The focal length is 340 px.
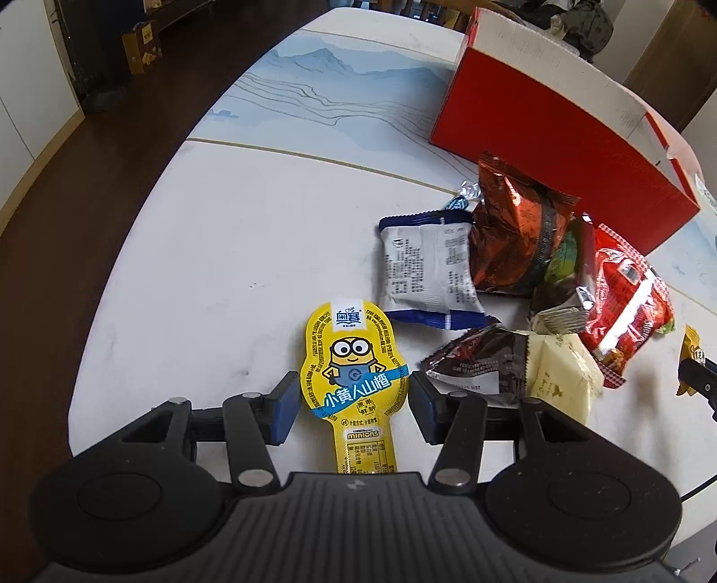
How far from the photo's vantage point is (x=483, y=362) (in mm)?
171

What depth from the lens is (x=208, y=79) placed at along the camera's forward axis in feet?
4.738

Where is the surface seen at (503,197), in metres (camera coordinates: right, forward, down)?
(0.087, 0.175, -0.059)

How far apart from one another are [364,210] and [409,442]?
161 millimetres

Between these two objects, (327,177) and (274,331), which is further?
(327,177)

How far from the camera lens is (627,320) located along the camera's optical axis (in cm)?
18.4

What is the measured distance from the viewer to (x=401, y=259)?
20.1 centimetres

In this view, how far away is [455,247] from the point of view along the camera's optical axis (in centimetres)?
18.6

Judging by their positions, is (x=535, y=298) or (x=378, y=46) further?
(x=378, y=46)

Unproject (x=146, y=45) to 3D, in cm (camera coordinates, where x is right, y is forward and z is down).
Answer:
(-129.0, 131.7, -156.2)

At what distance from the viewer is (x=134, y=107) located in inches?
50.98

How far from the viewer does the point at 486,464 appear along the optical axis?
0.176 meters

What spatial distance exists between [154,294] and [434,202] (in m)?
0.216

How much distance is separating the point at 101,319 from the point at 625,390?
40.8cm

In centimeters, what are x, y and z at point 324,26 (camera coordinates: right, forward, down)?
(-4.7, 38.8, -41.6)

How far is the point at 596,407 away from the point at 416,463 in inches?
6.17

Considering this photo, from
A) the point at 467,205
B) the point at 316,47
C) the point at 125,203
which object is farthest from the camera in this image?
the point at 125,203

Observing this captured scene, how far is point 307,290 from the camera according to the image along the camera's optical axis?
20.6 centimetres

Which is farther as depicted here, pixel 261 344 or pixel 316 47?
pixel 316 47

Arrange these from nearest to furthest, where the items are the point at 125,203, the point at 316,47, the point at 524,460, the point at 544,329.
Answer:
the point at 524,460
the point at 544,329
the point at 316,47
the point at 125,203

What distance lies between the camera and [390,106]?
30.4 centimetres

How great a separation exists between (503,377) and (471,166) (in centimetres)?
20.1

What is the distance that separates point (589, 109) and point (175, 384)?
55.8 centimetres
